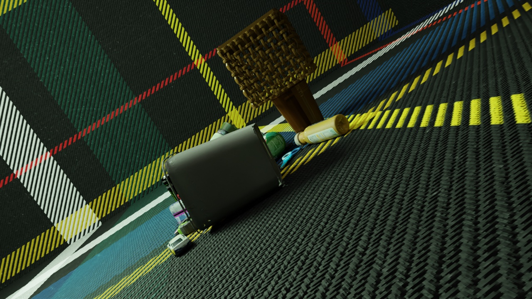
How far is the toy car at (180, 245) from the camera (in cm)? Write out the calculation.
Edges: (171, 252), (187, 237)
True span ≈ 5.2 cm
Span in the image = √((187 − 171)² + (252 − 237)²) = 22 px
Focal length ≈ 380 px
Depth = focal length × true span / span in the image = 380 × 5.2 / 22 = 89.8 cm
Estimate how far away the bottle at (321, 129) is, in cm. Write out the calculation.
Edges: (294, 140), (348, 122)
True span ≈ 15.7 cm
Span in the image = √((348 − 294)² + (140 − 122)²) = 57 px
Depth = focal length × true span / span in the image = 380 × 15.7 / 57 = 104.7 cm
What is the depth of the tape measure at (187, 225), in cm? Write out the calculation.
Edges: (175, 233), (193, 224)
True span ≈ 5.3 cm
Span in the image = √((193 − 175)² + (233 − 224)²) = 20 px
Depth = focal length × true span / span in the image = 380 × 5.3 / 20 = 100.7 cm
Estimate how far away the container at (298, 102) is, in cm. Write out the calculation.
Edges: (288, 89), (308, 126)
True span ≈ 13.8 cm
Span in the image = √((308 − 288)² + (126 − 89)²) = 42 px
Depth = focal length × true span / span in the image = 380 × 13.8 / 42 = 124.9 cm
